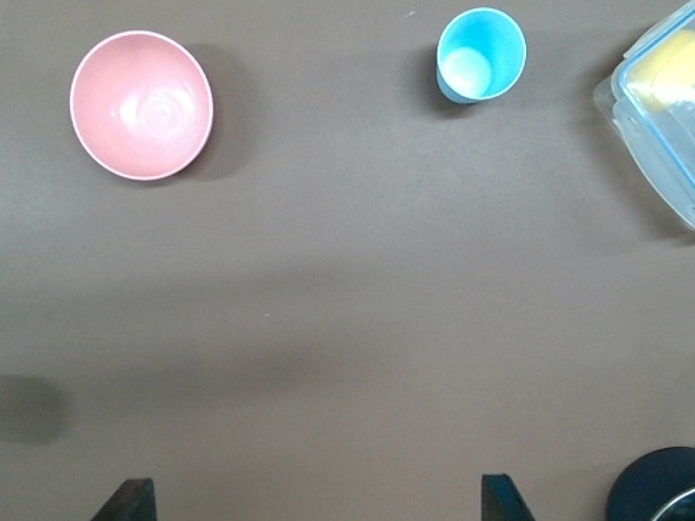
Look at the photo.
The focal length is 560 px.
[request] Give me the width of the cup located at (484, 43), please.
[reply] 3.3 inches wide.
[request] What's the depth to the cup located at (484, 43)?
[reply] About 21.0 inches from the camera.
